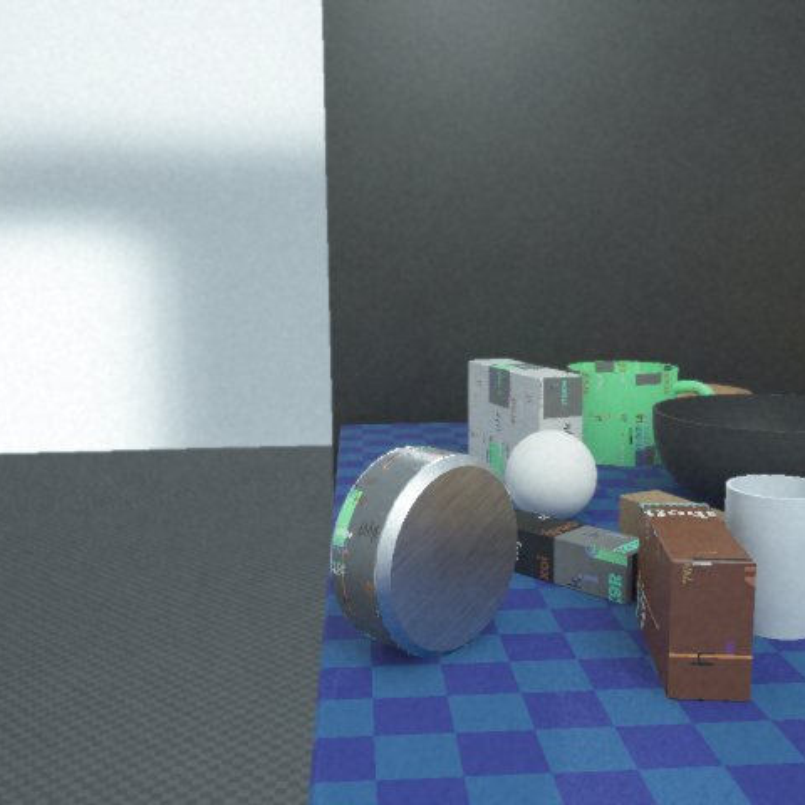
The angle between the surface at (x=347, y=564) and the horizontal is 86 degrees.
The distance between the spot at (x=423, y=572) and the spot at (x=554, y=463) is 21.1 centimetres.
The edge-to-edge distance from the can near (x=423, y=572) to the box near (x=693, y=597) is 5.5 centimetres.
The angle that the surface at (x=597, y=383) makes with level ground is 90 degrees.
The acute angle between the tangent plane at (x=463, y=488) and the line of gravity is 0 degrees.
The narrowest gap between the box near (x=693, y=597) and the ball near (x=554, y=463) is 13.8 centimetres.
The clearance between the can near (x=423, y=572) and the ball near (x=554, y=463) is 13.7 centimetres.
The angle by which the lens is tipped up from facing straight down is 81 degrees.
